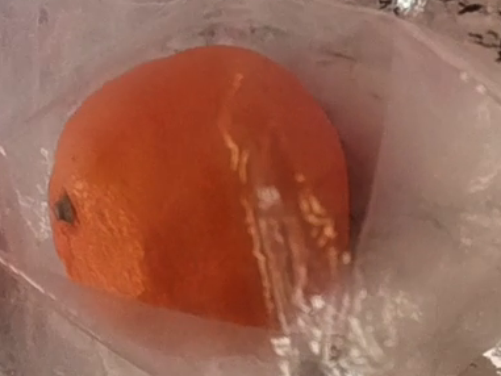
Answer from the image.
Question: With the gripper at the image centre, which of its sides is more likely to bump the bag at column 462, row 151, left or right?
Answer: Right

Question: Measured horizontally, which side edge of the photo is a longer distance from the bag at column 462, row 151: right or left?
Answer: Left

